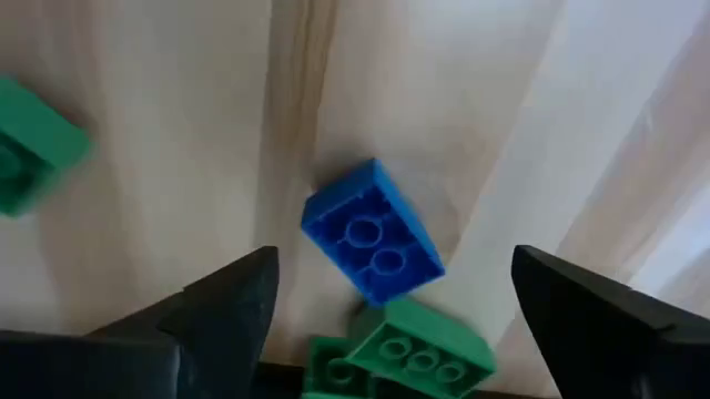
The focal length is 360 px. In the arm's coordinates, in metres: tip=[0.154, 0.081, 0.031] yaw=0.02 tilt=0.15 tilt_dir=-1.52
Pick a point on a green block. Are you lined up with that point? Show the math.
Green block: pixel (416, 353)
Where the gripper would land: (389, 219)
Gap right in the picture ≈ 0.016 m
Gap up in the picture ≈ -0.077 m
Picture right, in the arm's axes = (cos(yaw), sin(yaw)) = (cos(0.02), sin(0.02)) = (1.000, 0.020)
Picture up, in the arm's axes = (-sin(yaw), cos(yaw)) = (-0.020, 1.000)
Move = gap right × picture right + gap up × picture up = 0.016 × (1.000, 0.020) + (-0.077) × (-0.020, 1.000) = (0.018, -0.077) m
New position = tip + move = (0.154, 0.081) + (0.018, -0.077) = (0.172, 0.004) m
Length of the move = √(0.018² + (-0.077)²) = 0.079 m
Lined up (within 0.02 m)? 0.079 ≥ 0.02, so no
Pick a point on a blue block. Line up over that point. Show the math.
Blue block: pixel (372, 231)
Where the gripper would land: (389, 219)
Gap right in the picture ≈ -0.006 m
Gap up in the picture ≈ -0.006 m
Picture right, in the arm's axes = (cos(yaw), sin(yaw)) = (cos(0.02), sin(0.02)) = (1.000, 0.020)
Picture up, in the arm's axes = (-sin(yaw), cos(yaw)) = (-0.020, 1.000)
Move = gap right × picture right + gap up × picture up = -0.006 × (1.000, 0.020) + (-0.006) × (-0.020, 1.000) = (-0.006, -0.006) m
New position = tip + move = (0.154, 0.081) + (-0.006, -0.006) = (0.148, 0.075) m
Length of the move = √((-0.006)² + (-0.006)²) = 0.008 m
Lined up already (within 0.02 m)? 0.008 < 0.02, so yes
